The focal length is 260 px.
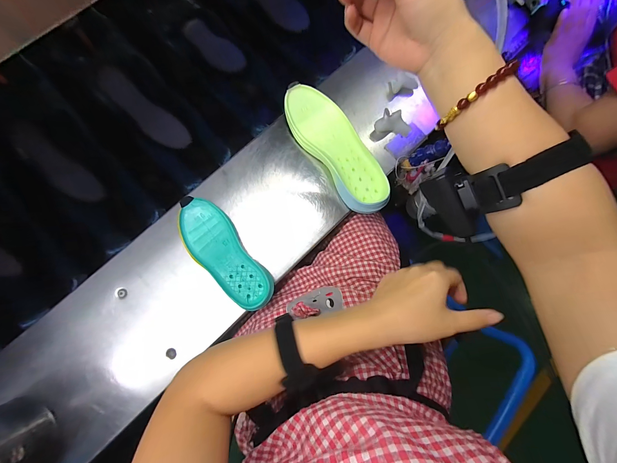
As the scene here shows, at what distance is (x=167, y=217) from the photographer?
490 mm

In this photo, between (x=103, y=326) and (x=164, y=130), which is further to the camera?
(x=164, y=130)

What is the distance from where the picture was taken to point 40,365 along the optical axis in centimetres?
45.0

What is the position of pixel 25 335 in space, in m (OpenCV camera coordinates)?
(-0.487, 0.179, 0.450)

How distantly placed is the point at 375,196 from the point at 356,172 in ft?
0.193

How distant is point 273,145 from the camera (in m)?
0.525

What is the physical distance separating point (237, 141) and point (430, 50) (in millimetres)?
441

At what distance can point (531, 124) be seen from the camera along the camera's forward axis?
0.638 feet

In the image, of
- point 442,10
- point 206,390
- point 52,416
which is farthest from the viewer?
point 52,416

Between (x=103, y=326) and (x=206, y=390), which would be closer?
(x=206, y=390)

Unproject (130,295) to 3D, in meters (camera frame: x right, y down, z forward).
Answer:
(-0.314, 0.112, 0.461)

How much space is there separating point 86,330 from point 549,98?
101.8cm

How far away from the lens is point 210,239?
46.8cm

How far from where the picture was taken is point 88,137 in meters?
0.545

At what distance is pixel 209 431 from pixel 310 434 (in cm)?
9.1

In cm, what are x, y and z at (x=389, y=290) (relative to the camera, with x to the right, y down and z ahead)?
(8.3, 6.1, 26.9)

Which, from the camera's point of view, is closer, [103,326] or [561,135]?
[561,135]

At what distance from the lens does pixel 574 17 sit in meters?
0.549

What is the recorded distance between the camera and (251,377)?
0.236 meters

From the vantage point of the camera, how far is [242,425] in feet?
1.200

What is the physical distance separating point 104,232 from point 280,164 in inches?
15.00

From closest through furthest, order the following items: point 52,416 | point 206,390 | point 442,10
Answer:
point 442,10, point 206,390, point 52,416

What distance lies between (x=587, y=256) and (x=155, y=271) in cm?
54.9
